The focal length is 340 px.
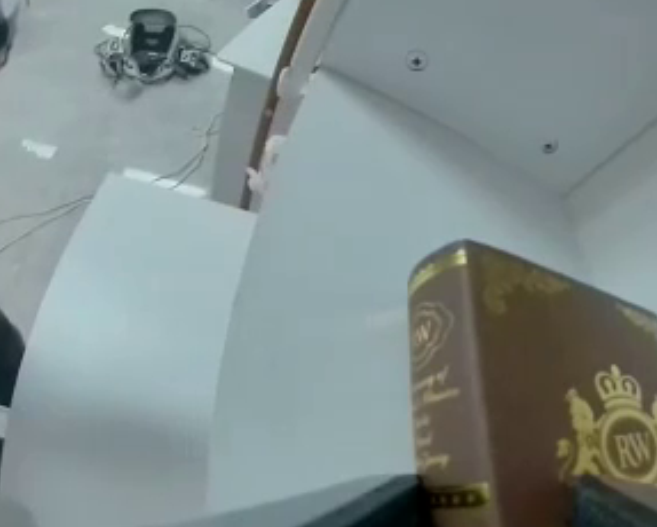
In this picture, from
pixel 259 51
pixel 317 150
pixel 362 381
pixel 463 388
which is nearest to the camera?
pixel 463 388

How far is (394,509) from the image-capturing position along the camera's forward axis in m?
0.09

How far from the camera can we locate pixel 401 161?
0.22m

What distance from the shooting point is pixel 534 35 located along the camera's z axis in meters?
0.17

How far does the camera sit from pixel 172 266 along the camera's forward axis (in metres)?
0.69

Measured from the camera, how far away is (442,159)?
0.23 metres

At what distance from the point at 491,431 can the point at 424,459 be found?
0.085 feet

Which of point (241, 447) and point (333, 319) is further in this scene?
point (333, 319)

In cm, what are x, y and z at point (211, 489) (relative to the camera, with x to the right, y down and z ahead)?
(-4.7, 7.5, 11.5)

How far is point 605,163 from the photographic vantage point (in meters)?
0.23

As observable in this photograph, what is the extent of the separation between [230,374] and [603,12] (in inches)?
10.97

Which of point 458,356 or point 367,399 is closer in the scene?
point 458,356

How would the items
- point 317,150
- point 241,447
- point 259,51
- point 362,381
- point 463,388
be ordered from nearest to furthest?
point 463,388 → point 241,447 → point 362,381 → point 317,150 → point 259,51

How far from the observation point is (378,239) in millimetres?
186

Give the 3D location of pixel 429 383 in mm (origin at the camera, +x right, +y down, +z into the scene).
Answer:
(31, 39, 106)

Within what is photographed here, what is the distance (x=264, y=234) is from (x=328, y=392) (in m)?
0.08

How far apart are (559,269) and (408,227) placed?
0.427 feet

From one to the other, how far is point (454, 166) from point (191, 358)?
1.799 ft

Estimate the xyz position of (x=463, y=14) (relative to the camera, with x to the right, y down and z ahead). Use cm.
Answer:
(6.7, -15.5, 18.2)

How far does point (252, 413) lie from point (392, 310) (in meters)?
0.08

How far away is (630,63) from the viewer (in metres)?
0.16

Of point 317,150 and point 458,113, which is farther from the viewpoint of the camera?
point 458,113

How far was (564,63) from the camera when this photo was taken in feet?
0.59
